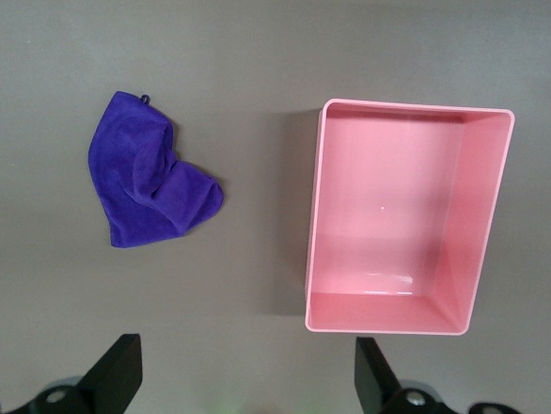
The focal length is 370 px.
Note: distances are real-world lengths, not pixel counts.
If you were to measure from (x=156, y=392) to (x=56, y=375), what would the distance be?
0.589 feet

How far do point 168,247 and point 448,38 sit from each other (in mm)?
528

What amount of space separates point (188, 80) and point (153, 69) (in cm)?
5.1

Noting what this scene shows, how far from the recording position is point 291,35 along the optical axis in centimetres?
51.5

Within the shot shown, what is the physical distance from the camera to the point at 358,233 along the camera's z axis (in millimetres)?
590

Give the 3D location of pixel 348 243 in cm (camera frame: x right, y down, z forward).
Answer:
(11.9, 5.9, 59.3)

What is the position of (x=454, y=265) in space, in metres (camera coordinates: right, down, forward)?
(0.280, 0.092, 0.566)

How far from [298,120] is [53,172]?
38.3 centimetres

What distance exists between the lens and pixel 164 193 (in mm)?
516

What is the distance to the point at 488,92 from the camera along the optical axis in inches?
21.32

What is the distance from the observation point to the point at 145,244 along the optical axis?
0.587m

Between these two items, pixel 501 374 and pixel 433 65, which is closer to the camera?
pixel 433 65

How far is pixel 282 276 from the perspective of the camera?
1.993 ft

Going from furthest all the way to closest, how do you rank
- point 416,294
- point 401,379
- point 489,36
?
point 401,379, point 416,294, point 489,36

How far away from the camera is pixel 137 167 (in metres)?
0.506

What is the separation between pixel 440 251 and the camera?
0.602m

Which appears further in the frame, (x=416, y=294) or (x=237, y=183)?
(x=416, y=294)

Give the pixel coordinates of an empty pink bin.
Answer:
(316, 219)
